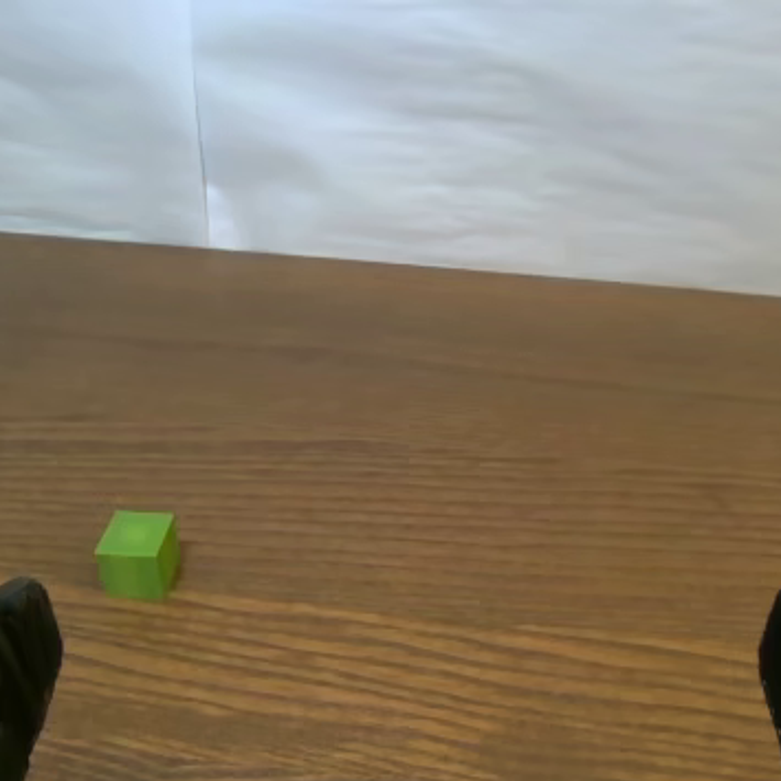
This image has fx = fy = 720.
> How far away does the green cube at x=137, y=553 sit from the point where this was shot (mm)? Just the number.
304
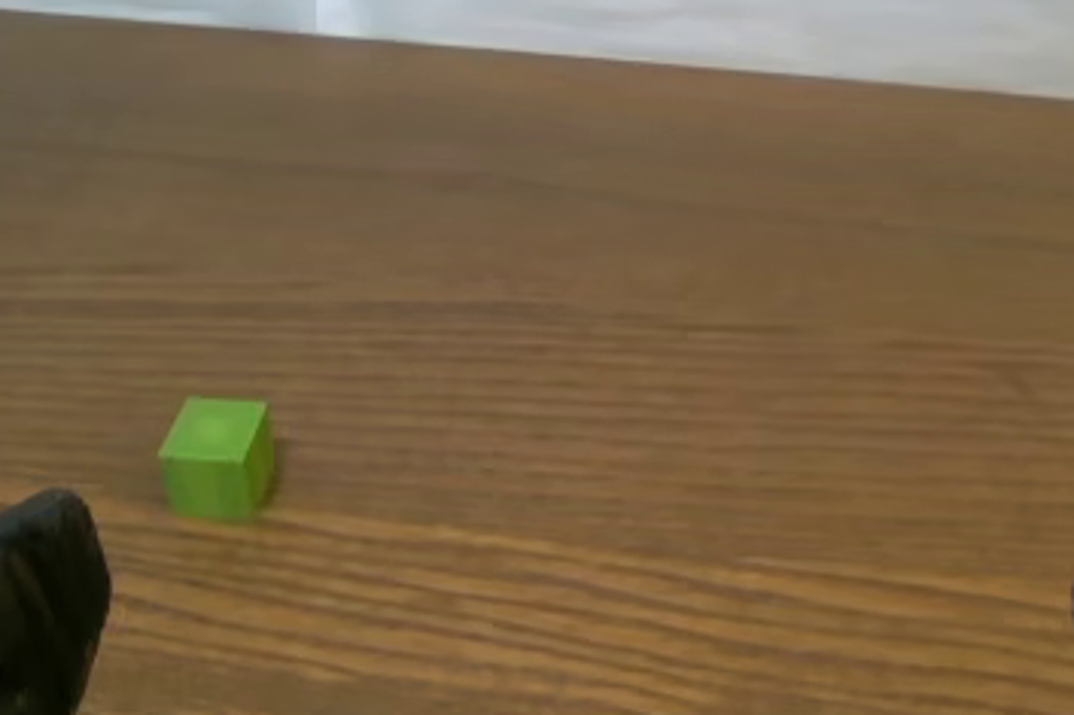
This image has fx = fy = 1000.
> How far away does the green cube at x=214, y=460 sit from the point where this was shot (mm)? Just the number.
304
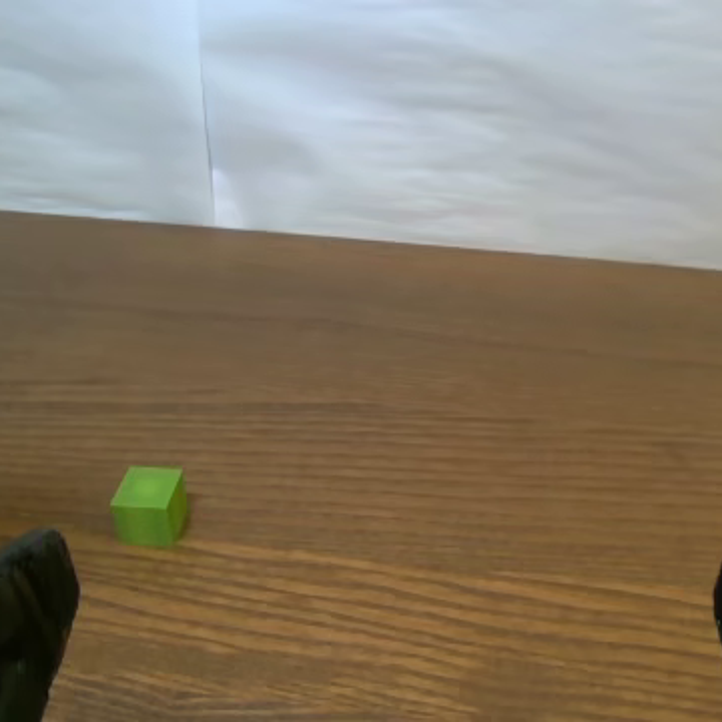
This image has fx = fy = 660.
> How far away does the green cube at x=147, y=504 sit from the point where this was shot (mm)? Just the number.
305
